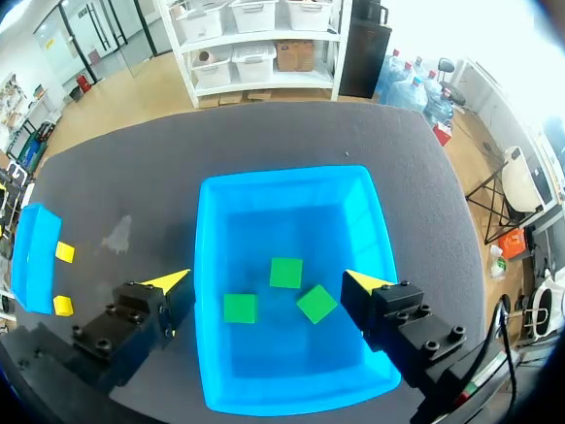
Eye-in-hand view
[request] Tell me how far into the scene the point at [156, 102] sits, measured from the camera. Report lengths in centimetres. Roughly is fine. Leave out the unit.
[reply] 150
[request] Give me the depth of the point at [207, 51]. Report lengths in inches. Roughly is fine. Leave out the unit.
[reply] 38
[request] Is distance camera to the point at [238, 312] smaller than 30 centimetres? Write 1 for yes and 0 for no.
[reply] 1
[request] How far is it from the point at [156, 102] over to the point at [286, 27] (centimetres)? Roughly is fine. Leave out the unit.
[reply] 139
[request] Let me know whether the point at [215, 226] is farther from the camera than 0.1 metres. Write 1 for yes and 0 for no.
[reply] 1
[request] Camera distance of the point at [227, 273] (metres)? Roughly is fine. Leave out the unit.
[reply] 0.22
